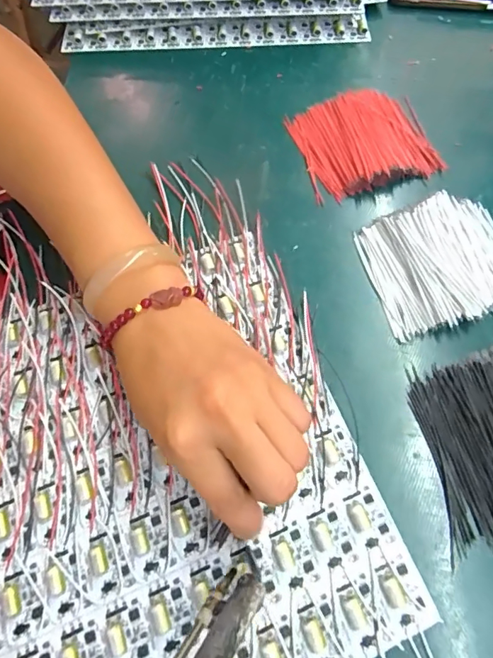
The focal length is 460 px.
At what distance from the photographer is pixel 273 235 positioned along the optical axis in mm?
336

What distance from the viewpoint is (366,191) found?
0.345 m

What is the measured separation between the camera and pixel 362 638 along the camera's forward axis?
10.28 inches

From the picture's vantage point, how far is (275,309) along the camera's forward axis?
1.034 feet

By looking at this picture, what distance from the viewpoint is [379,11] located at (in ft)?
1.337

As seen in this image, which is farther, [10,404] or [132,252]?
[10,404]

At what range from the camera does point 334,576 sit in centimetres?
27.0

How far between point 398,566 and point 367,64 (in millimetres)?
389

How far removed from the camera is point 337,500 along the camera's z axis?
28.1 cm

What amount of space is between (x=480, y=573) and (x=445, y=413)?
0.080 meters

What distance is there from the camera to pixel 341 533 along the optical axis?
276 millimetres

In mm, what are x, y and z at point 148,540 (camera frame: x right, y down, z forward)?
(-52, 108, 273)

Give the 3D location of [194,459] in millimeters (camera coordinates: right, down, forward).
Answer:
(-23, 55, 221)

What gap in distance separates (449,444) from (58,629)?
229mm

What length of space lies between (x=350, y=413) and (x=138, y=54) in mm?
360

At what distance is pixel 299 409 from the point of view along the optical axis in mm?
248

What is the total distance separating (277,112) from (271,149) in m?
0.041

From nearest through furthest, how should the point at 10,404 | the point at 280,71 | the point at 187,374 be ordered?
the point at 187,374, the point at 10,404, the point at 280,71

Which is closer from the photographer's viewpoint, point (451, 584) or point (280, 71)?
point (451, 584)

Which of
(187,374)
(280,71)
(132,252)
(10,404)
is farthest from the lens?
(280,71)

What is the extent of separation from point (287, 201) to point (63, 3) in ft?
0.932

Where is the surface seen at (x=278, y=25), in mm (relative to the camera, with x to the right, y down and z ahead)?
(31, -296, 402)

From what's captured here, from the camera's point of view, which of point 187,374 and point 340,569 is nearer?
point 187,374
